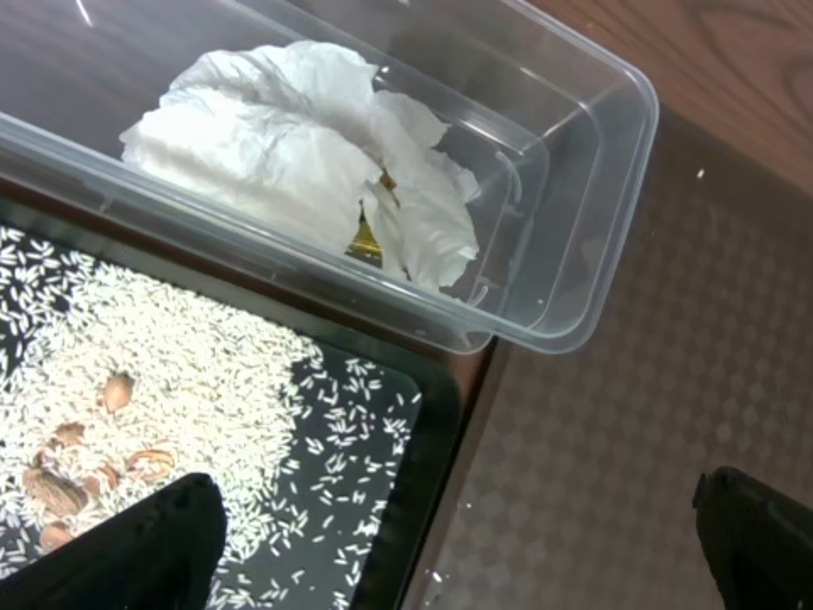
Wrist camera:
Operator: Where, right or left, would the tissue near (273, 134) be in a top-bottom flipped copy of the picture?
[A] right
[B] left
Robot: B
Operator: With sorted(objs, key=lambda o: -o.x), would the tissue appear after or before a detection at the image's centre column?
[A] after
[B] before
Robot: A
